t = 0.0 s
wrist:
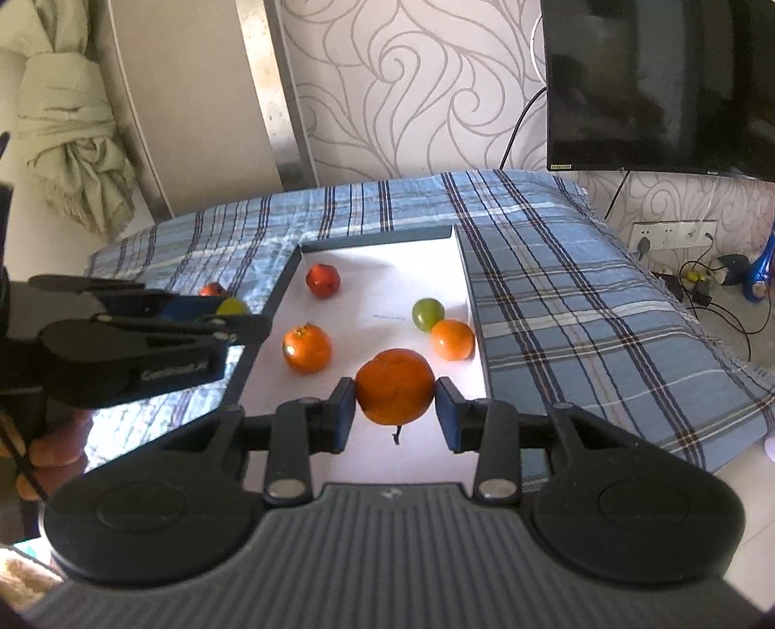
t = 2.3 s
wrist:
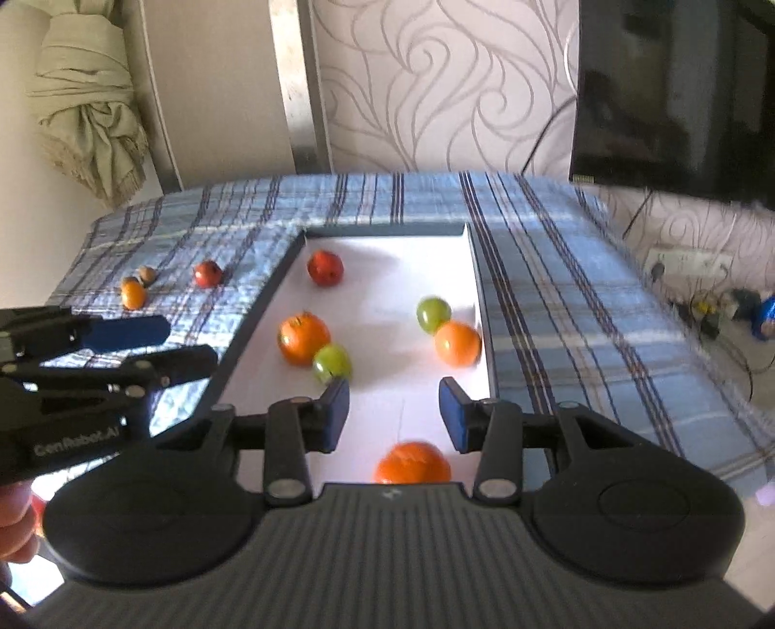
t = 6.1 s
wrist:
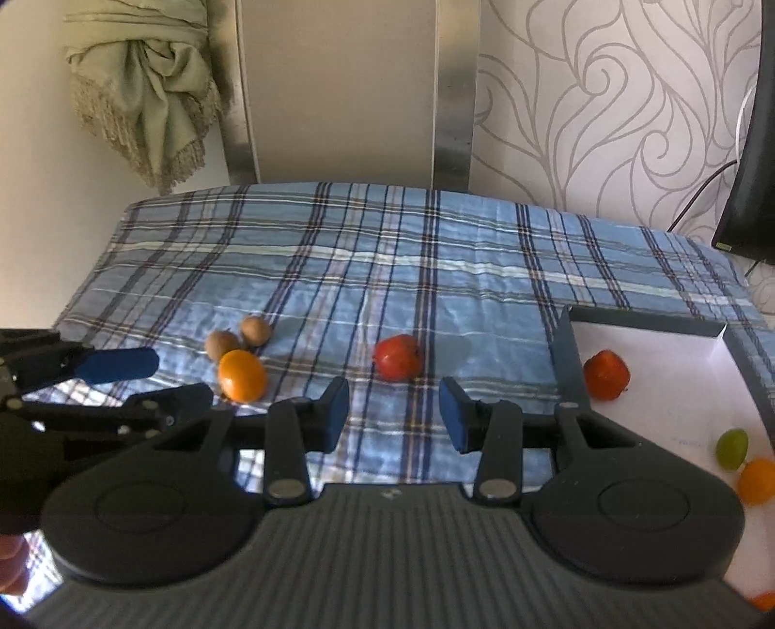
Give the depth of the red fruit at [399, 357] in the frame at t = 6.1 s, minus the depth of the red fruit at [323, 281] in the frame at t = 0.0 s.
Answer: -12.2cm.
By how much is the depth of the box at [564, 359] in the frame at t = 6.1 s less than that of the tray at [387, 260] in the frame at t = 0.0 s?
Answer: 16.5cm.
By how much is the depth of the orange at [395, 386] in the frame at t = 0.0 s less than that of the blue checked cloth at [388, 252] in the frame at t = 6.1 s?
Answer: 22.7cm.
